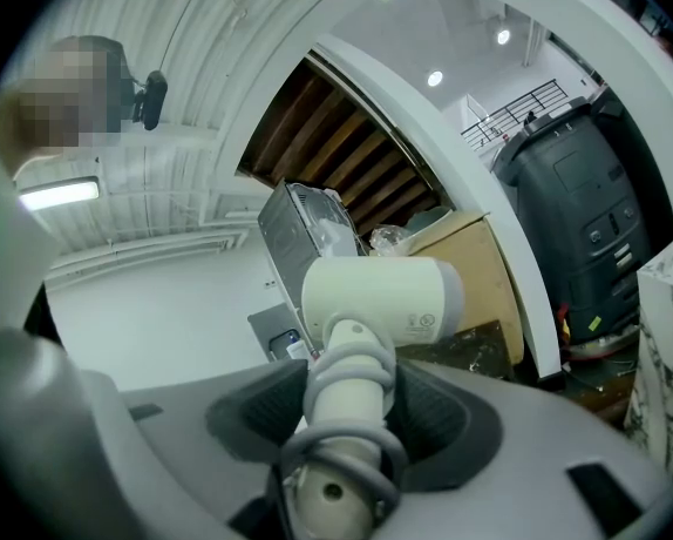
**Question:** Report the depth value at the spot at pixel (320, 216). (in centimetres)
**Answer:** 122.3 cm.

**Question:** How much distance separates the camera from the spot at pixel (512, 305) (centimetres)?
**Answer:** 33.0 cm.

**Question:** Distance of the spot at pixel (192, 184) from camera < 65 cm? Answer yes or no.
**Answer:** No.

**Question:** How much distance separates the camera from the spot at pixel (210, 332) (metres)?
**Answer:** 1.975 m.

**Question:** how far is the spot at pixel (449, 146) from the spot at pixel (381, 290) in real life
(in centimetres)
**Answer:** 70.9 cm.

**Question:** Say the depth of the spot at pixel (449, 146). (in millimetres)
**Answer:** 492 mm.

